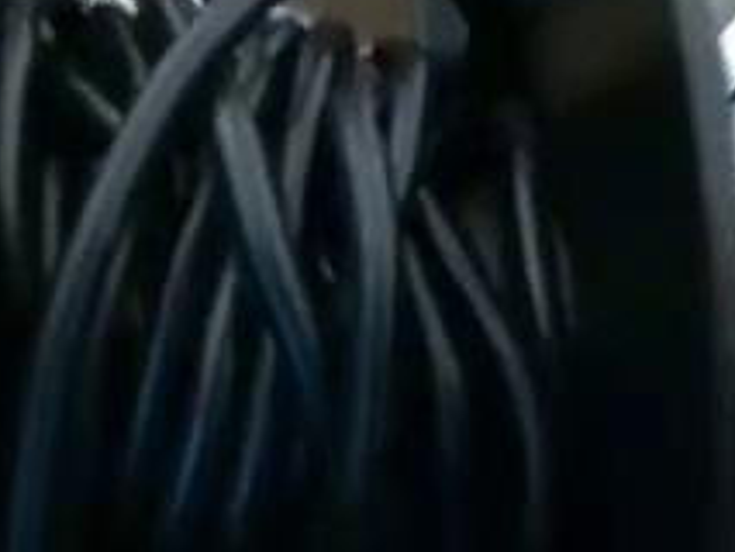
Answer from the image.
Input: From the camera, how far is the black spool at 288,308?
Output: Depth: 2.8 inches.
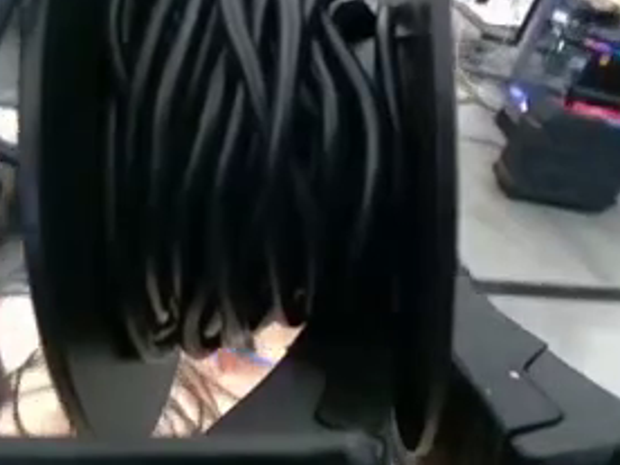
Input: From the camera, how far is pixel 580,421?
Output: Depth: 2.4 inches.
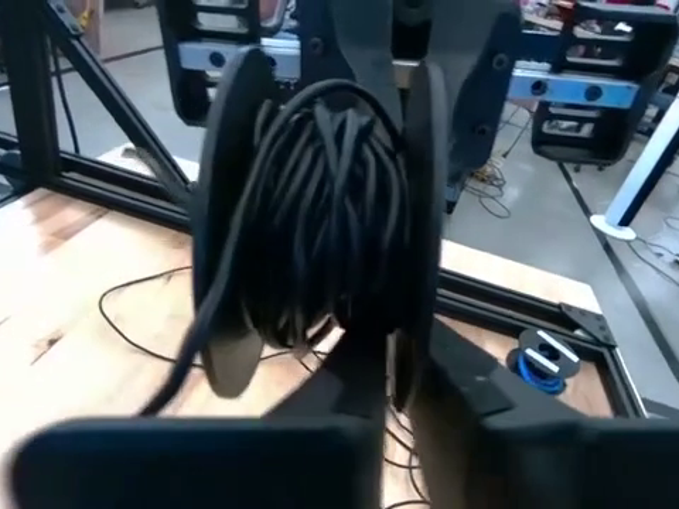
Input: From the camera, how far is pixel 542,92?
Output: Depth: 6.7 inches.
